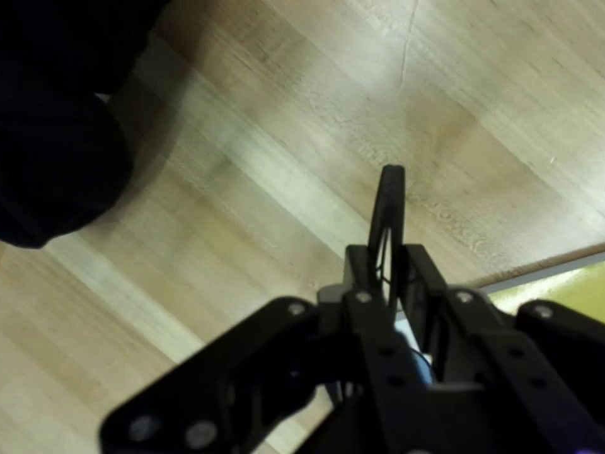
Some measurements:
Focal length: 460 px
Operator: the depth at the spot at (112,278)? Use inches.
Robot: 11.9 in
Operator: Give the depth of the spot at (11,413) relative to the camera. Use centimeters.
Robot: 34.8 cm
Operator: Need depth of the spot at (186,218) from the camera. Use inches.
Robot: 11.1 in
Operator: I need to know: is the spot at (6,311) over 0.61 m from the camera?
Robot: no
